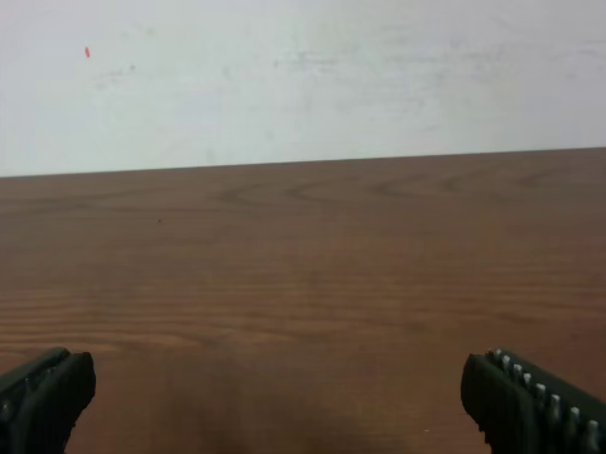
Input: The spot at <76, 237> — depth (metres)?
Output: 0.441m
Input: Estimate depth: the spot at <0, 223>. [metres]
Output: 0.464m
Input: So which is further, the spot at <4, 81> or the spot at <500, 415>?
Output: the spot at <4, 81>
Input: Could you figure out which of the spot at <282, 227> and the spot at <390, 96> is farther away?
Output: the spot at <390, 96>
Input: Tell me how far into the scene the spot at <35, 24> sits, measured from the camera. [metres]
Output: 0.484m
